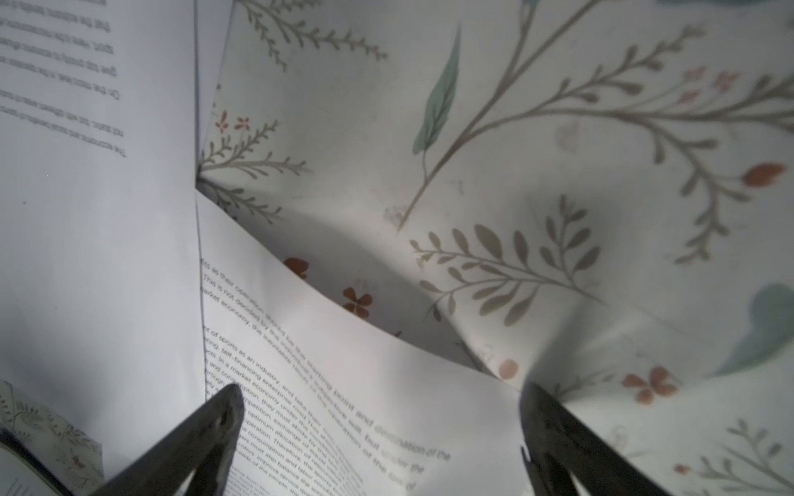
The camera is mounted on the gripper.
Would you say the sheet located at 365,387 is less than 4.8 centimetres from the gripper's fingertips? yes
